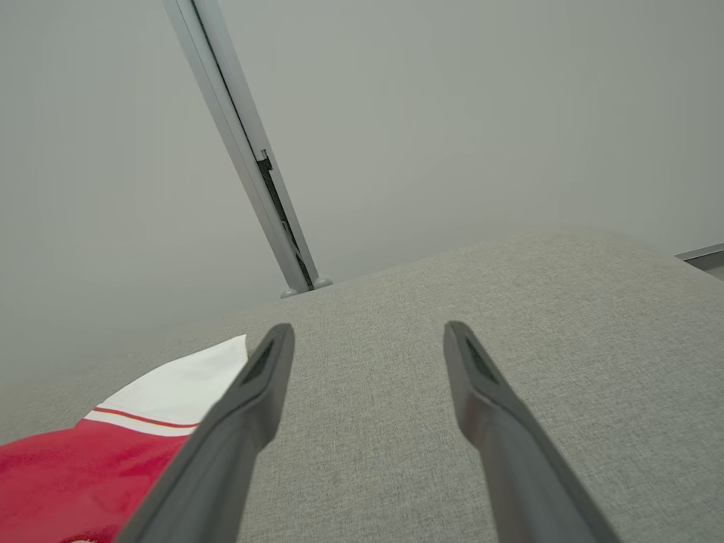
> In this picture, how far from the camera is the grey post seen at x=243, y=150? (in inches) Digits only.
25.5
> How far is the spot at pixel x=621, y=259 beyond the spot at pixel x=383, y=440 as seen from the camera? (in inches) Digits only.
5.0
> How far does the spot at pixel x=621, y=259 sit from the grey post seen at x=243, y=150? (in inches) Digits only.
22.5
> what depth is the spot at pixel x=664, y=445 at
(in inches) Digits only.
7.3
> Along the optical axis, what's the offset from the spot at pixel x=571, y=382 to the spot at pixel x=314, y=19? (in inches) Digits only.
13.5
